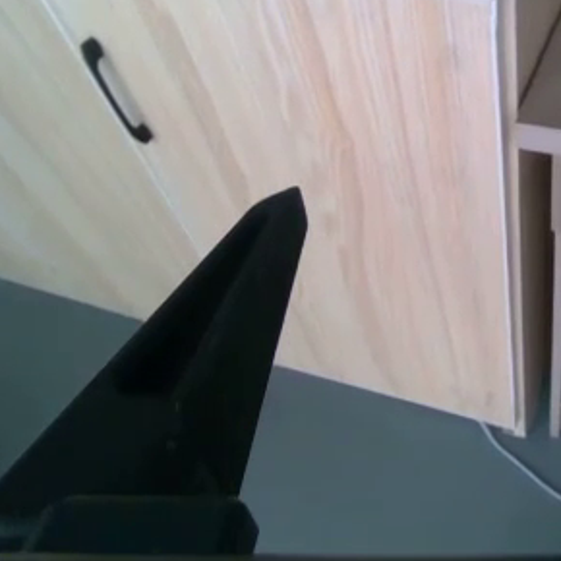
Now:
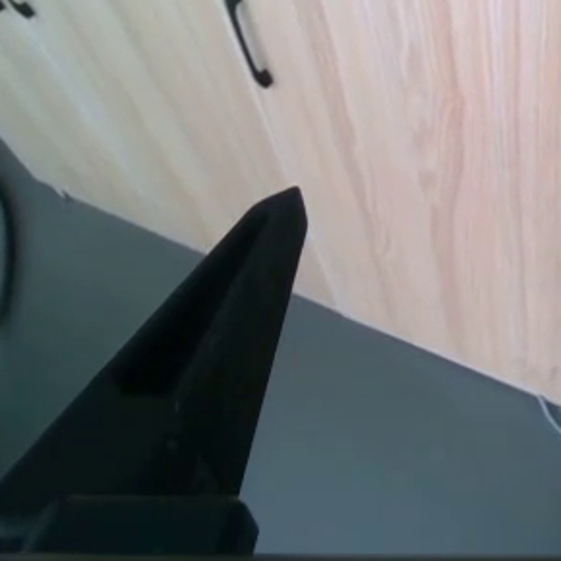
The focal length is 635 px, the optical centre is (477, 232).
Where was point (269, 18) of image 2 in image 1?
[136, 71]
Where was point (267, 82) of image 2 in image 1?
[146, 137]
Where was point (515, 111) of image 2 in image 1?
[406, 148]
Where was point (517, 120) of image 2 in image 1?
[410, 157]
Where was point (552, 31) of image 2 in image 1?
[429, 67]
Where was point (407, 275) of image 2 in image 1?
[326, 317]
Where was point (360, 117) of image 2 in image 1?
[250, 164]
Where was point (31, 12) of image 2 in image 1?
out of view
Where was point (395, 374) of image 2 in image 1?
[331, 415]
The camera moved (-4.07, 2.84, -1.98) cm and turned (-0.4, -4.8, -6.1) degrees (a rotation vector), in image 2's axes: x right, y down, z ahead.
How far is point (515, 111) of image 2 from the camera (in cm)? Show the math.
In image 1: (406, 148)
Lens distortion: small
Corrected for the turn = (406, 148) rotated by (0.4, 4.8, 6.1) degrees = (469, 140)
Parallax in x = 469 − 515 = -46 px
Pixels from centre = 469 − 477 = -8 px
Depth = (focal length × move right − pixels from centre × move ahead) / parallax = (635 × (-4.07) − (-8) × (-1.98)) / (-46) = (-2584.45 − 15.84) / (-46) = -2600.29 / (-46) = 56.5 cm
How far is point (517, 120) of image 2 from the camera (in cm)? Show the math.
In image 1: (410, 157)
Lens distortion: small
Corrected for the turn = (410, 157) rotated by (0.4, 4.8, 6.1) degrees = (472, 149)
Parallax in x = 472 − 517 = -45 px
Pixels from centre = 472 − 477 = -5 px
Depth = (focal length × move right − pixels from centre × move ahead) / parallax = (635 × (-4.07) − (-5) × (-1.98)) / (-45) = (-2584.45 − 9.9) / (-45) = -2594.35 / (-45) = 57.7 cm
